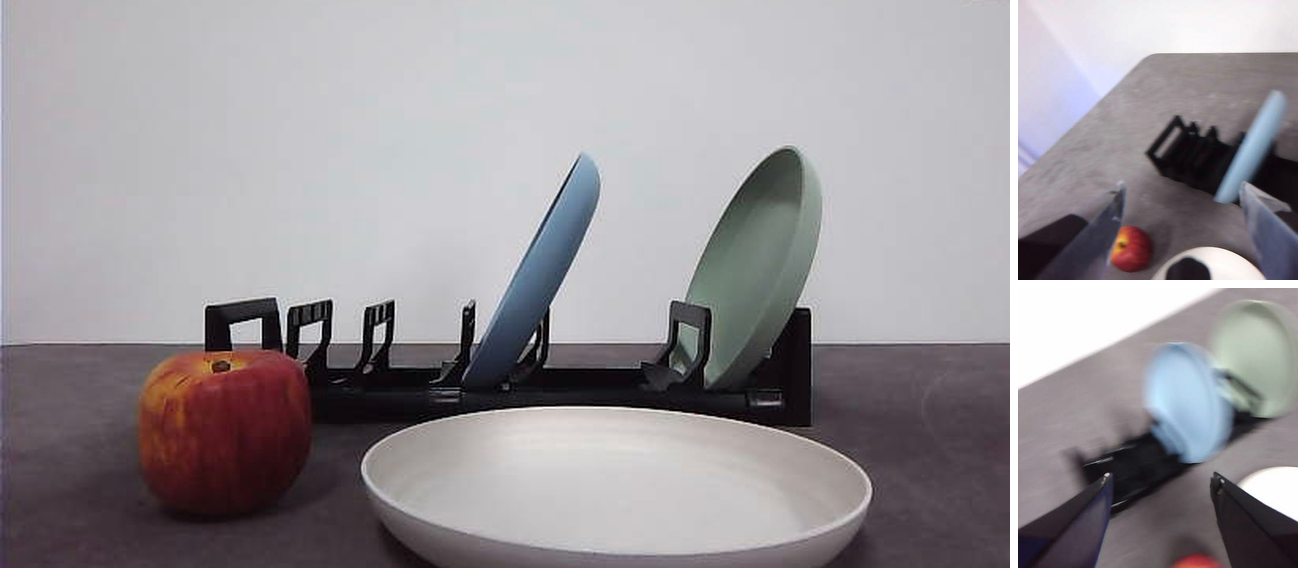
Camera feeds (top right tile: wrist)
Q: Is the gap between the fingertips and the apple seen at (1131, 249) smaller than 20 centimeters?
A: No.
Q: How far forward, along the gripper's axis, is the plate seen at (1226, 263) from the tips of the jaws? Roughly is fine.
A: 18 centimeters.
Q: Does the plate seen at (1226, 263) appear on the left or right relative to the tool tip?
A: Right.
